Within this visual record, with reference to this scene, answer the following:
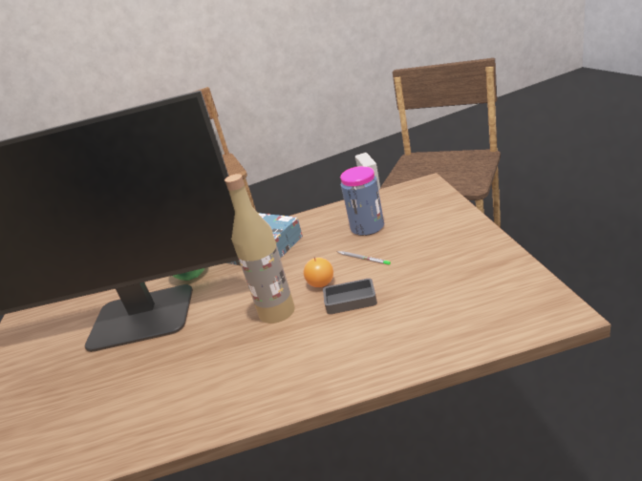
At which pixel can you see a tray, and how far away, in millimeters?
(350, 296), 1033 millimeters

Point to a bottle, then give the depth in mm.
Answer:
(259, 257), 937 mm

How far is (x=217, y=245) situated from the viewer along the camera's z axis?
3.449ft

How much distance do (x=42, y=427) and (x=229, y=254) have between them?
0.460 meters

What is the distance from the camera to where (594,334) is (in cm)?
84.0

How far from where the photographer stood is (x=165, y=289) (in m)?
1.191

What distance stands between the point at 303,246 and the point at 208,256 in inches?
10.40

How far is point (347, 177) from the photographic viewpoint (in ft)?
3.863

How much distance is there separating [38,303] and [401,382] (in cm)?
78.0

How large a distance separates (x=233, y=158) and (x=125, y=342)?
1.968 metres

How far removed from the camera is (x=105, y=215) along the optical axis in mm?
996

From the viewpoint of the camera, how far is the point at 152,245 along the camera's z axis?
103.8 centimetres

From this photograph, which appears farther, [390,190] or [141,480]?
[390,190]

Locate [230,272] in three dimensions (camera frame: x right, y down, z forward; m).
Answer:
(-0.213, 0.076, 1.214)

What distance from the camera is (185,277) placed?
46.95 inches

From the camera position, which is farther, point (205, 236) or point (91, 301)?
point (91, 301)

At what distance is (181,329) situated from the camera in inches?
41.76

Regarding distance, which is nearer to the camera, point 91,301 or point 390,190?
point 91,301

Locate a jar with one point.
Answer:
(362, 200)

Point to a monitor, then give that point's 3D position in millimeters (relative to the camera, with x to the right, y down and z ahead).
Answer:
(90, 214), at (-449, -51, 992)

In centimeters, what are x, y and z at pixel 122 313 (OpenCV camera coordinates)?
(-44.4, 16.4, 114.2)
